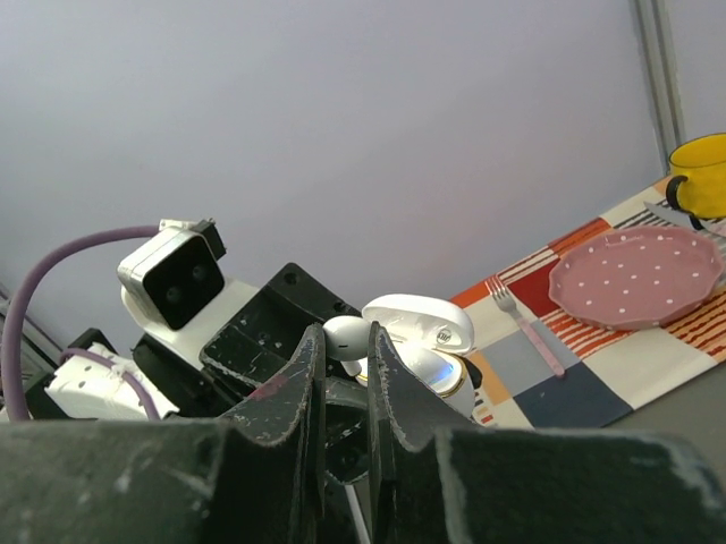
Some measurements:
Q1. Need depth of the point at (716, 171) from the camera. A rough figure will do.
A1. 55 cm

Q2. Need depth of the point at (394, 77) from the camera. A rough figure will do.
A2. 62 cm

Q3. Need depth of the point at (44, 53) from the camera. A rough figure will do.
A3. 51 cm

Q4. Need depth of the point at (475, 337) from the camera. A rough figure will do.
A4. 64 cm

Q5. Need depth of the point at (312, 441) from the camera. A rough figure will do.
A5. 8 cm

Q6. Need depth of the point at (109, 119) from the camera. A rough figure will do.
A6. 55 cm

